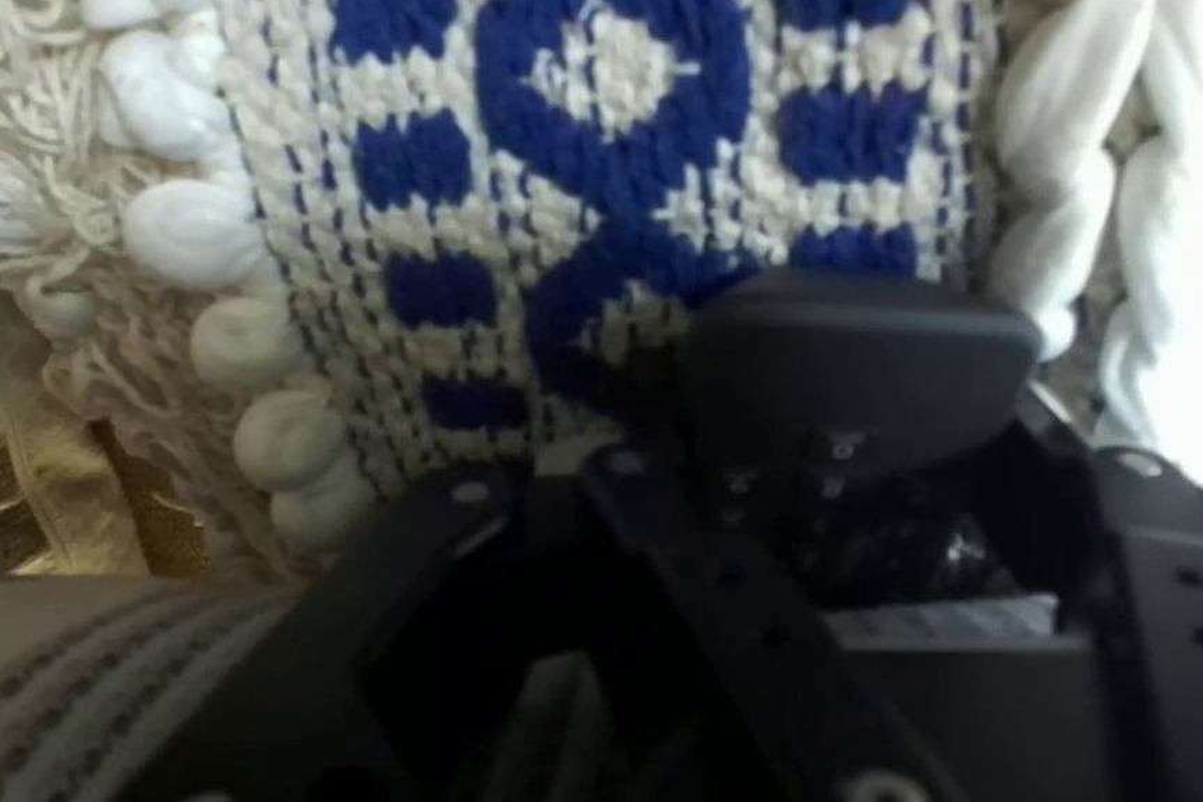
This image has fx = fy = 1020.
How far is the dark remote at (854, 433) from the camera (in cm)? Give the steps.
Real size ~ 4.4 cm
Endpoints: (680, 369), (965, 474)
Size in pixels = sqrt((965 - 680)**2 + (474 - 369)**2) = 304 px
Depth = focal length * real size / size in pixels = 1020 * 4.4 / 304 = 14.8 cm
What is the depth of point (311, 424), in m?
0.180
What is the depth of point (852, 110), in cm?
13.9
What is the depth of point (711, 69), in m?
0.142
